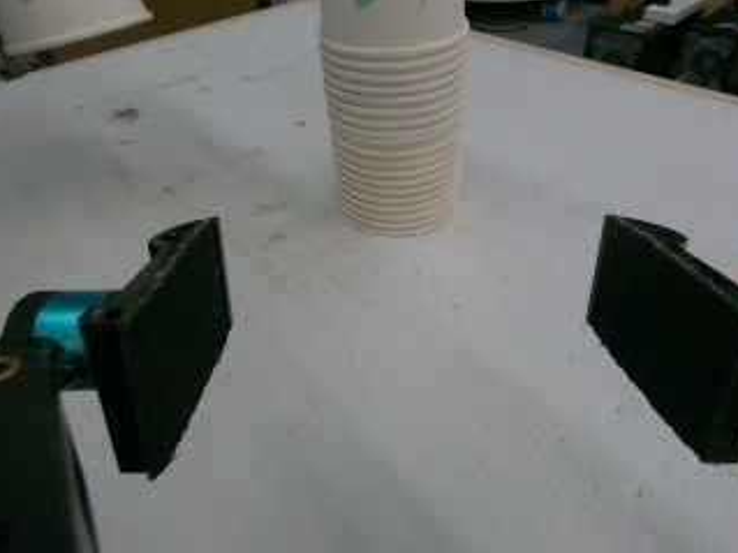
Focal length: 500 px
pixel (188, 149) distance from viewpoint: 37 centimeters.
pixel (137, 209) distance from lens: 32 centimeters.
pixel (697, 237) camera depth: 27 centimeters.
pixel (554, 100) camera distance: 40 centimeters.
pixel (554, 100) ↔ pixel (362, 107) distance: 23 centimeters.
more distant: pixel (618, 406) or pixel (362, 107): Pixel (362, 107).
